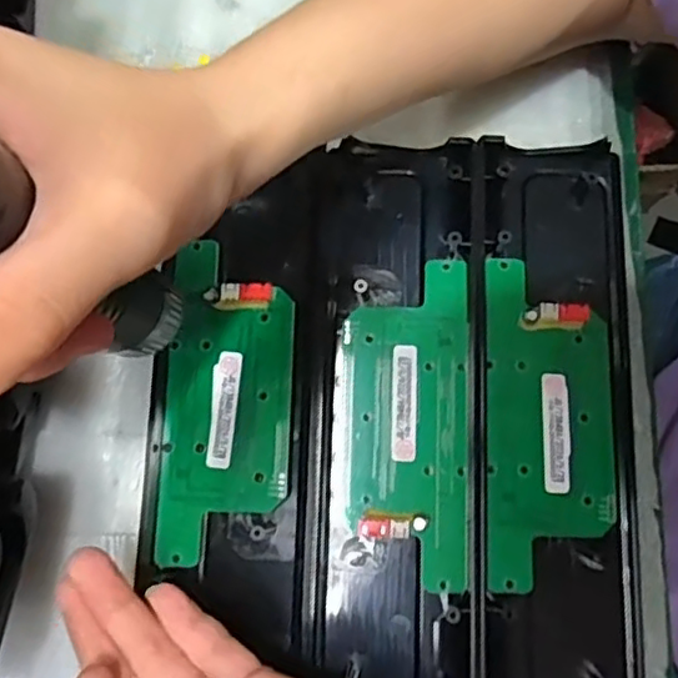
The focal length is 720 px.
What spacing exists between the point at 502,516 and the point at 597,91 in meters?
0.207

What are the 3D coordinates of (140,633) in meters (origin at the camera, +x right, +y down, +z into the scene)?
(-0.067, 0.099, 0.254)

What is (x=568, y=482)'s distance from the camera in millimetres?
295

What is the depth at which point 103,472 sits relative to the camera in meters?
0.325

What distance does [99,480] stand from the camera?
12.77 inches

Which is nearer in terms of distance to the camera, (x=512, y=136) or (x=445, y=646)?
(x=445, y=646)

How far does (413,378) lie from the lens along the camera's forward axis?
310 millimetres

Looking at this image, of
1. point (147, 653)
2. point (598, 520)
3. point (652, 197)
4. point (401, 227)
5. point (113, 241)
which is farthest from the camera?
point (652, 197)

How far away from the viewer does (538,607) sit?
300mm

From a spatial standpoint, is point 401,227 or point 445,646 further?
point 401,227

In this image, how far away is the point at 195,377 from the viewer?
318 mm

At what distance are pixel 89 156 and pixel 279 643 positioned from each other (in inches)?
9.00

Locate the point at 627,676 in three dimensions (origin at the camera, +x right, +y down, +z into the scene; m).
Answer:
(0.117, 0.136, 0.290)

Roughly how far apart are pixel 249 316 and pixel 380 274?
6.2cm

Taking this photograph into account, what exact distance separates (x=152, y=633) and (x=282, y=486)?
0.248 feet

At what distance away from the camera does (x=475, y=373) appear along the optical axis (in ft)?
1.000

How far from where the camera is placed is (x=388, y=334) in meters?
0.314

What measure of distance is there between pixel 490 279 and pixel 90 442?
190 mm

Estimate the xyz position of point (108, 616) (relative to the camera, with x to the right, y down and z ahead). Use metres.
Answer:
(-0.078, 0.094, 0.254)

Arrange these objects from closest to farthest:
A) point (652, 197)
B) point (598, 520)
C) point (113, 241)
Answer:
point (113, 241), point (598, 520), point (652, 197)

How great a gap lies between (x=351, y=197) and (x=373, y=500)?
0.447 ft

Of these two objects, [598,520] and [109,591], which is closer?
[109,591]

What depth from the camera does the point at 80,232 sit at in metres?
0.139
